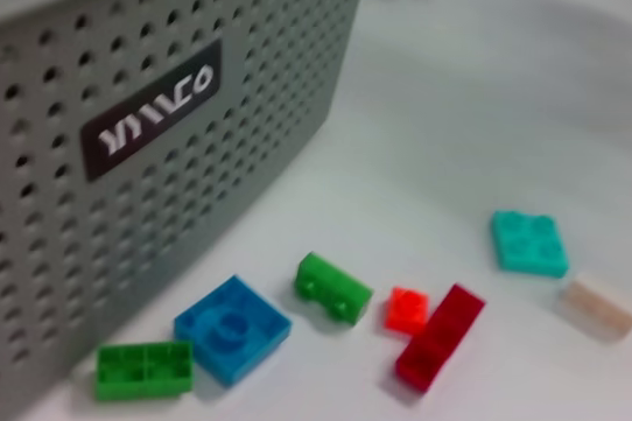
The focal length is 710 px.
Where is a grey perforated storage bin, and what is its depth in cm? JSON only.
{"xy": [167, 58], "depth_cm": 20.3}
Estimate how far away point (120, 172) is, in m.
0.208
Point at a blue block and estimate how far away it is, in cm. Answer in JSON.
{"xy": [234, 329], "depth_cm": 27.3}
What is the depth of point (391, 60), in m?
0.455
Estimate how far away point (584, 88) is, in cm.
47.7
